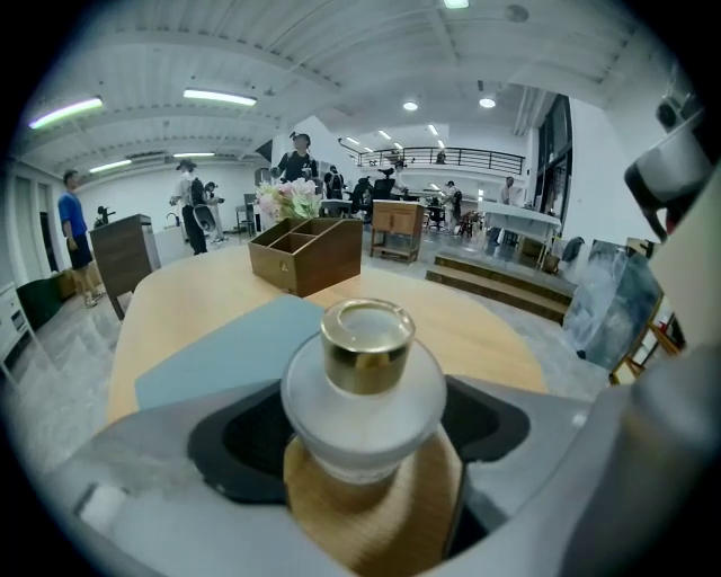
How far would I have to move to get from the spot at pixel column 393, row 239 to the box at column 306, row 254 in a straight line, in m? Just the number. 2.105
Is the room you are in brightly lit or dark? Brightly lit
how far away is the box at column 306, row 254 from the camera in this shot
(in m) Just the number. 0.230
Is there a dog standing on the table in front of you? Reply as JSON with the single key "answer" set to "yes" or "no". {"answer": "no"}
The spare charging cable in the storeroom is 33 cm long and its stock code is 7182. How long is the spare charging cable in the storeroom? The spare charging cable is 33 cm long.
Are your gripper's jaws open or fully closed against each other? Your jaws are open, with a gap between them.
